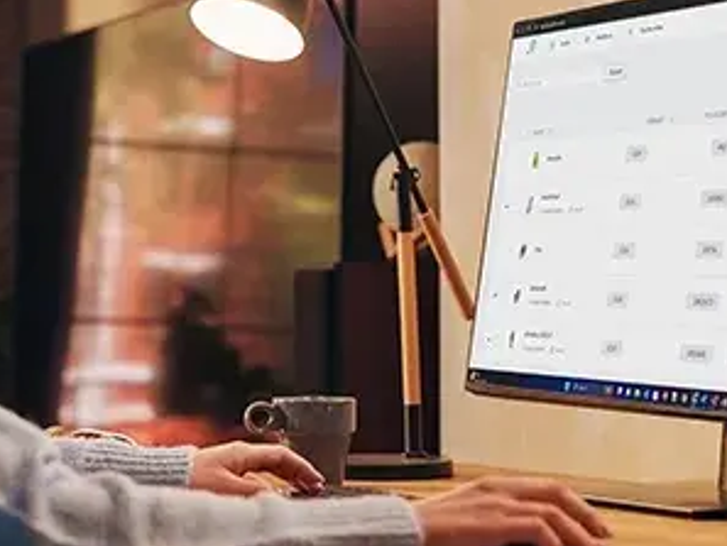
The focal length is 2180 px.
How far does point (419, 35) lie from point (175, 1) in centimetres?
100

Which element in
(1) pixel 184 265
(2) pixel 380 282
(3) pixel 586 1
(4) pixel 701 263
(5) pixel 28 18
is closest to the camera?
(4) pixel 701 263

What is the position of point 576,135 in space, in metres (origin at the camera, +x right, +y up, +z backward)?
(0.20, 0.13, -2.05)

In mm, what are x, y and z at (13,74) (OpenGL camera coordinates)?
(-907, 515, -5623)

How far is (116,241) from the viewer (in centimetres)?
426

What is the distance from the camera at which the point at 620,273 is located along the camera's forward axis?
1.97 metres

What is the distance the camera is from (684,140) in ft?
6.27

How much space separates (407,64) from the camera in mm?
3389

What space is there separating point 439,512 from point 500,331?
66 centimetres

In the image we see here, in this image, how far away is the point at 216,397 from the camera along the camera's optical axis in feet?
12.2

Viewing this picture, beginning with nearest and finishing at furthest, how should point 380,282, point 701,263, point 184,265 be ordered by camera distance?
point 701,263
point 380,282
point 184,265

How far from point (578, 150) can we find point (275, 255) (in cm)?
145

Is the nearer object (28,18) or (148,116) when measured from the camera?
(148,116)

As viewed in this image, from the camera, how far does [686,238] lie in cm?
190

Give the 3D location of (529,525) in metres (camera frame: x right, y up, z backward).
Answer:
(0.11, -0.17, -1.49)

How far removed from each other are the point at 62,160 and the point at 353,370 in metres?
1.72

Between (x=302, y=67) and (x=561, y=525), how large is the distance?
73.4 inches

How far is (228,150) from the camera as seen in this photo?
3629 mm

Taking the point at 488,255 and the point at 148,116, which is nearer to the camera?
the point at 488,255

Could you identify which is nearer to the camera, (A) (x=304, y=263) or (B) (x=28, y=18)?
(A) (x=304, y=263)

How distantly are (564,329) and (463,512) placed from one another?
0.57 m

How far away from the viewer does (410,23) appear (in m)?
3.41

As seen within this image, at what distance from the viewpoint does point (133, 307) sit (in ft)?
13.6
